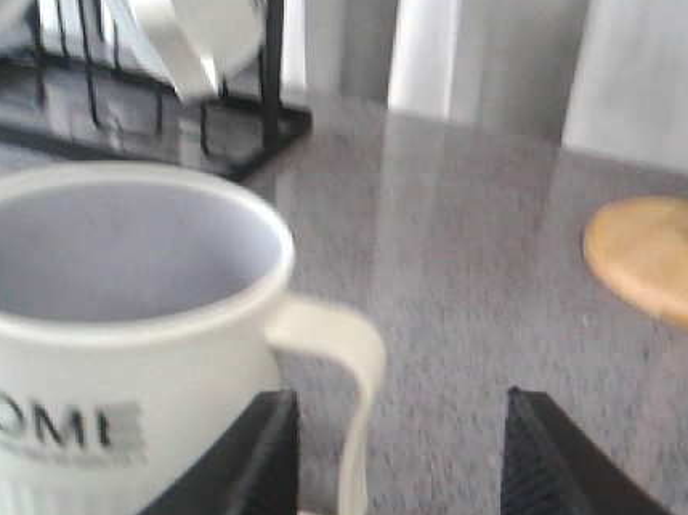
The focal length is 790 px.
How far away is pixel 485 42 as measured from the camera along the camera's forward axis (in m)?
0.575

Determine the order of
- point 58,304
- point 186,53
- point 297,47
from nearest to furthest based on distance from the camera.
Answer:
point 58,304, point 186,53, point 297,47

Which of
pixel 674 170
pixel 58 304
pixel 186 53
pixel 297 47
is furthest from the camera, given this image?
pixel 297 47

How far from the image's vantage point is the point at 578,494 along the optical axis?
8.2cm

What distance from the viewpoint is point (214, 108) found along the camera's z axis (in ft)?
1.749

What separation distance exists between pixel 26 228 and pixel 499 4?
437mm

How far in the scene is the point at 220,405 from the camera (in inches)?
7.34

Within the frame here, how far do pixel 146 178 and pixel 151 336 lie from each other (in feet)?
0.230

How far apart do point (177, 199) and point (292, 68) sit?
0.423m

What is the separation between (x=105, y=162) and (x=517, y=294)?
0.233 metres

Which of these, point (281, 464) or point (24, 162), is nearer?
point (281, 464)

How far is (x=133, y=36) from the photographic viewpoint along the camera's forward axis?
394 millimetres

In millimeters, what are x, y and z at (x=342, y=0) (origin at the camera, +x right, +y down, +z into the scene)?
(-1, -197, 609)

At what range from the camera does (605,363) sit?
335 mm

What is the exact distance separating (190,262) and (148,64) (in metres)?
0.216

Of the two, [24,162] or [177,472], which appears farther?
[24,162]

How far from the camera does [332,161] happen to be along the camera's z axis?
1.648ft

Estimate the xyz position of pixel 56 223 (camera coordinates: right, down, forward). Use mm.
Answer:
(-76, -9, 218)

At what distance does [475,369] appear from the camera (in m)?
0.323

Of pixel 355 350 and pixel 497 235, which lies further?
pixel 497 235

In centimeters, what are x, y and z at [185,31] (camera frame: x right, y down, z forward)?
(-7.5, -10.7, 38.1)

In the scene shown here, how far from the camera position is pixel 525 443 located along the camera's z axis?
0.100m

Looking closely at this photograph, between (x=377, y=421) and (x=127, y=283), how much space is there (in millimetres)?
108
